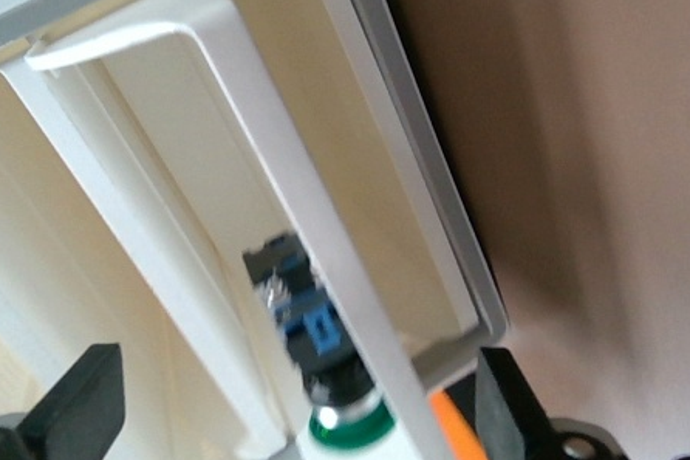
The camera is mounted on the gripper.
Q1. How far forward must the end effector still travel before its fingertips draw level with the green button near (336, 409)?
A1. Approx. 4.8 cm.

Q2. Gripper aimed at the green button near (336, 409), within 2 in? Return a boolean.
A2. True

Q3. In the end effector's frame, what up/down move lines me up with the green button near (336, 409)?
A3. Down: 3.5 cm.

